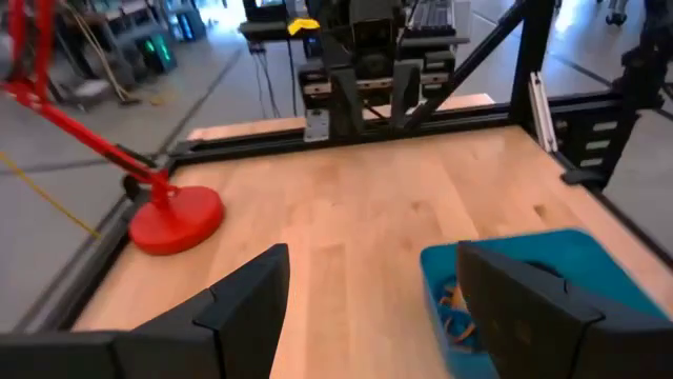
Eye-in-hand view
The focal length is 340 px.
Input: Calculate the end-effector-frame translation, excluding approach, that aligns the gripper with the bin at <599, 265>. (Unit: cm)
Output: right by 25.0; down by 12.8
Input: Report the depth value at the bin at <599, 265>. (Unit: cm)
Output: 33.7
